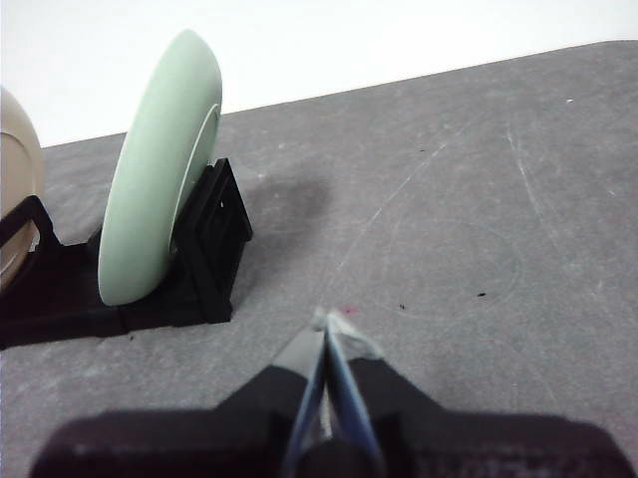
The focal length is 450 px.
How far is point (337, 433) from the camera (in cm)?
11.4
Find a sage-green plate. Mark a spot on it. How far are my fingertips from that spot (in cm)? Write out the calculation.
Where the fingertips would meet: pixel (326, 324), depth ≈ 13.4 cm
Sage-green plate: pixel (166, 149), depth ≈ 24.5 cm
Forward = object depth - fingertip depth = 24.5 - 13.4 = 11.1 cm
Right of the fingertips ≈ -8.7 cm
Down from the fingertips ≈ -7.4 cm
Distance = sqrt(forward^2 + right^2 + down^2) = sqrt(11.1^2 + (-8.7)^2 + (-7.4)^2) = 15.9 cm
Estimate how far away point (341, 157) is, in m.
0.524
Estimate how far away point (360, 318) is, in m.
0.303
